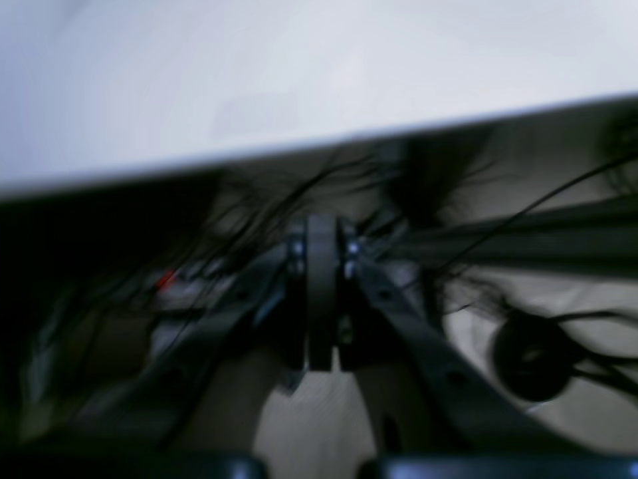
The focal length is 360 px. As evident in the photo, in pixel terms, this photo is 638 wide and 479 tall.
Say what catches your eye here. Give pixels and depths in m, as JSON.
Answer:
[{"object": "white table", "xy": [283, 80], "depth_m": 0.143}]

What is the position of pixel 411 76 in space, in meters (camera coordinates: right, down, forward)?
(0.037, -0.066, 0.146)

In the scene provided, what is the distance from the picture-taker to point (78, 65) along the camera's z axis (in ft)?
0.47

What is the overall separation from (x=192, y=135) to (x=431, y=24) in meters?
0.11

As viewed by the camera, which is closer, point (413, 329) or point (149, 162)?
point (413, 329)

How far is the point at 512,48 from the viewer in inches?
5.82

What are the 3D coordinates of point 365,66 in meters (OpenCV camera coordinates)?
(0.019, -0.069, 0.145)

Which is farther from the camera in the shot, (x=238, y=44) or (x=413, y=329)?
(x=238, y=44)

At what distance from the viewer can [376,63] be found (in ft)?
0.48

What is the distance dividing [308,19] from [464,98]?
7.0 cm

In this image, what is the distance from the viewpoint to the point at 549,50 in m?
0.15

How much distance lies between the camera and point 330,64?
0.472 ft

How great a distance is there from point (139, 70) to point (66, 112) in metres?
0.03

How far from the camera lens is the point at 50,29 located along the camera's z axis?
143 millimetres

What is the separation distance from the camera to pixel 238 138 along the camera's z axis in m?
0.14

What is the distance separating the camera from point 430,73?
14.6cm

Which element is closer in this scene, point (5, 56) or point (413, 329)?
point (413, 329)
